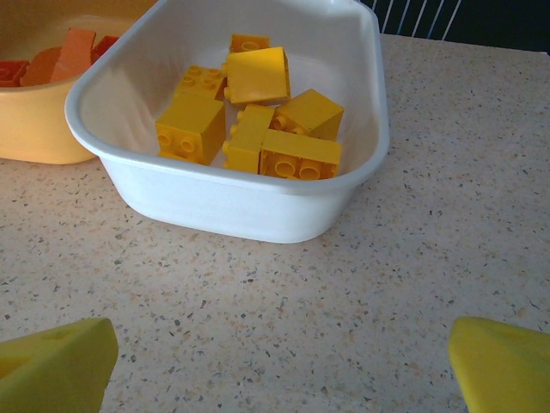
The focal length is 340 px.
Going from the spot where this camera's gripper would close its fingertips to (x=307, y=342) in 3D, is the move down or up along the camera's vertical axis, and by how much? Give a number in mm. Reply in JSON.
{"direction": "down", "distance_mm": 31}

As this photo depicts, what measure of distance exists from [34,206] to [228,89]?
0.467ft

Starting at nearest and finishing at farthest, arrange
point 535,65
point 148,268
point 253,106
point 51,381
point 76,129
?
point 51,381 → point 76,129 → point 148,268 → point 253,106 → point 535,65

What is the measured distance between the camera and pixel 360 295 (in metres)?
0.185

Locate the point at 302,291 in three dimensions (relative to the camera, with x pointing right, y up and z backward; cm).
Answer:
(1.4, -4.4, -18.4)

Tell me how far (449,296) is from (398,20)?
1.130 feet

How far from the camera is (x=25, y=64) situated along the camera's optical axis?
25.3 centimetres

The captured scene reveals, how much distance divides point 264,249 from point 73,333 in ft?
0.414

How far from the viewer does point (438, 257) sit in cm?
20.4

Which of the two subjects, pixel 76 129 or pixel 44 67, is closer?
pixel 76 129

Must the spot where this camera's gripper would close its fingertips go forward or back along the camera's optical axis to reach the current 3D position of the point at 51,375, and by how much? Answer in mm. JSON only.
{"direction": "back", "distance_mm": 24}

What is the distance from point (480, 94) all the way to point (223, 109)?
26.2cm

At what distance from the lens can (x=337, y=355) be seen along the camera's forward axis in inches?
6.44

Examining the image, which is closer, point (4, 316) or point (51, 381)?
point (51, 381)

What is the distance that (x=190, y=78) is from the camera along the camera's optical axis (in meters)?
0.260

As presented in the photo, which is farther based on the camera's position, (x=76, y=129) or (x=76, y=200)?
(x=76, y=200)

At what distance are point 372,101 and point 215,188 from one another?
11.2cm

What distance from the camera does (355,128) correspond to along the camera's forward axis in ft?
0.735

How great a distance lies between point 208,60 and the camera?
1.019ft

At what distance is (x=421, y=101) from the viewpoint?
0.312 meters

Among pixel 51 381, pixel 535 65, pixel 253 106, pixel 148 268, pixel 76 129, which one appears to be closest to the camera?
pixel 51 381

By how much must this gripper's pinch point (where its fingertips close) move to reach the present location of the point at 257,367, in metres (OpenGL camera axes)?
(-0.010, -0.039, -0.064)

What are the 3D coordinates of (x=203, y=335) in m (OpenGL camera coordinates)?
(-0.036, -0.062, -0.165)

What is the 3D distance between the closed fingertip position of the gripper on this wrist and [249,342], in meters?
0.079

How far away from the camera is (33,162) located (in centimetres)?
22.9

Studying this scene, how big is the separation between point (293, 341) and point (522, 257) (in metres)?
0.156

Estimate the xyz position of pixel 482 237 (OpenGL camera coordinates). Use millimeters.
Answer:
(134, -18, -216)
